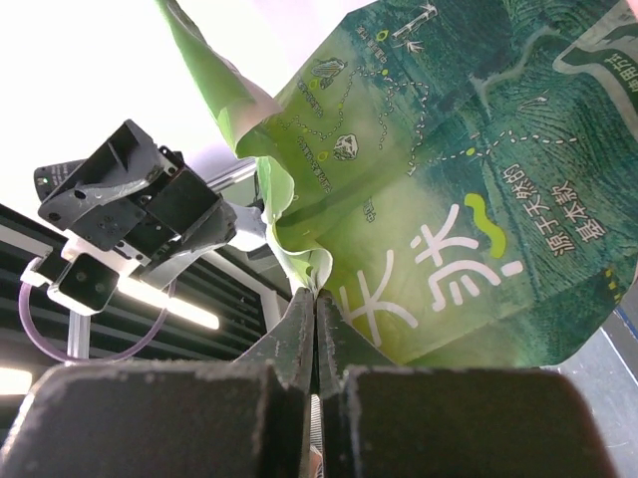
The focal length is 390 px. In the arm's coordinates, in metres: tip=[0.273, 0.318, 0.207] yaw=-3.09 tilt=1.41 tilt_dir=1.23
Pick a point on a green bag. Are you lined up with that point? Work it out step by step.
Green bag: pixel (449, 169)
Spot straight below the gripper: (360, 278)
Gap right in the image ≈ -0.024 m, after correcting for the viewing angle (in raw pixels, the point is right of the landing spot)
Gap up in the image ≈ -0.010 m, after correcting for the viewing angle (in raw pixels, the point is above the landing spot)
Image right, in the arm's axes = (cos(yaw), sin(yaw)) = (cos(-3.09), sin(-3.09)) = (-0.999, -0.052)
Image up, in the arm's axes = (-sin(yaw), cos(yaw)) = (0.052, -0.999)
Move = gap right × image right + gap up × image up = -0.024 × (-0.999, -0.052) + (-0.010) × (0.052, -0.999) = (0.023, 0.011) m
New position = tip + move = (0.273, 0.318) + (0.023, 0.011) = (0.296, 0.329) m
Distance to move = √(0.023² + 0.011²) = 0.025 m
Lined up (within 0.02 m)? 0.025 ≥ 0.02, so no
